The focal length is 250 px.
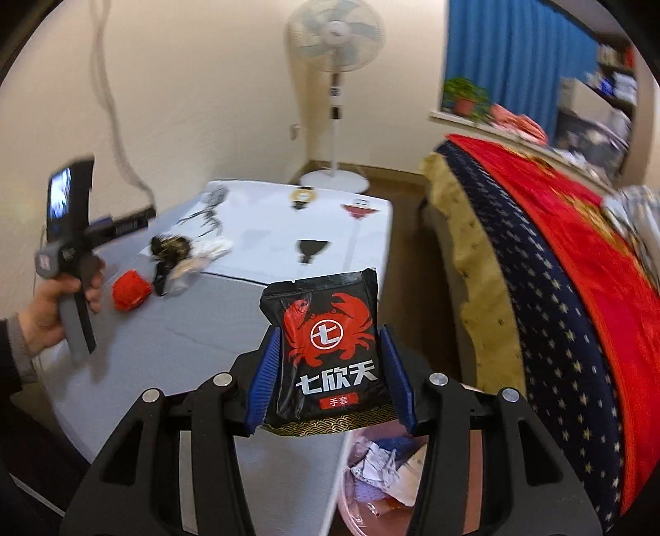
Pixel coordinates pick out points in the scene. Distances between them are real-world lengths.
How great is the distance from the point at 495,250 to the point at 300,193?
44.1 centimetres

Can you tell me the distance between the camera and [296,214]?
0.527 metres

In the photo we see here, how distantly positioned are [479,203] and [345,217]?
32.1 cm

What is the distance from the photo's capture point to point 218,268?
401 millimetres

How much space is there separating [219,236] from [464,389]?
1.614 ft

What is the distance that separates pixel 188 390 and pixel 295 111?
134.6 cm

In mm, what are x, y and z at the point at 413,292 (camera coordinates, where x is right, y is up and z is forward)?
(298, -79, 869)

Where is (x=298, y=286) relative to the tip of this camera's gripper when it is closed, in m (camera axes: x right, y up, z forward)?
(-0.018, 0.028, 0.008)

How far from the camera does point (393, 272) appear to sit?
943 mm

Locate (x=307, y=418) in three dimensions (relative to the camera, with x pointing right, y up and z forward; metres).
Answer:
(-0.010, -0.064, 0.096)

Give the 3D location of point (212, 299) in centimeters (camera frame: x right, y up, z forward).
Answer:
(-17.5, -4.3, 35.0)

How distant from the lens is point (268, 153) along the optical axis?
987 mm

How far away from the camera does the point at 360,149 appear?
1448 millimetres

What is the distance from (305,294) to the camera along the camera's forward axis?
0.134 metres

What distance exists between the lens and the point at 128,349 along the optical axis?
266 mm

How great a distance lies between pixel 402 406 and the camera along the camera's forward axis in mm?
73

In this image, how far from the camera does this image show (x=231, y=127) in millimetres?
670

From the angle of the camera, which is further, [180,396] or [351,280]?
[351,280]

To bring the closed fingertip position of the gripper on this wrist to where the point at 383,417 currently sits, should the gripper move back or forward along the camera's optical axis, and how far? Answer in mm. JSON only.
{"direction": "back", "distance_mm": 31}

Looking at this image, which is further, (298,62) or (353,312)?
(298,62)

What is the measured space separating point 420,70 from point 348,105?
0.496 m

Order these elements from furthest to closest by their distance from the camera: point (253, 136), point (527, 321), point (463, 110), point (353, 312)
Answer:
point (463, 110), point (253, 136), point (527, 321), point (353, 312)

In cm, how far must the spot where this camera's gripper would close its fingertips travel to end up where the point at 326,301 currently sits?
2.1

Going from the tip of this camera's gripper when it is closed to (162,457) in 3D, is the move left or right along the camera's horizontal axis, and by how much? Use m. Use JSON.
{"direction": "left", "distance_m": 0.047}

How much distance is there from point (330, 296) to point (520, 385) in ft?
1.074

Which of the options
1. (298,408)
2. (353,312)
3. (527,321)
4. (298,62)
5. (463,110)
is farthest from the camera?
(463,110)

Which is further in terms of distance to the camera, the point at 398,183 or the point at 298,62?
the point at 398,183
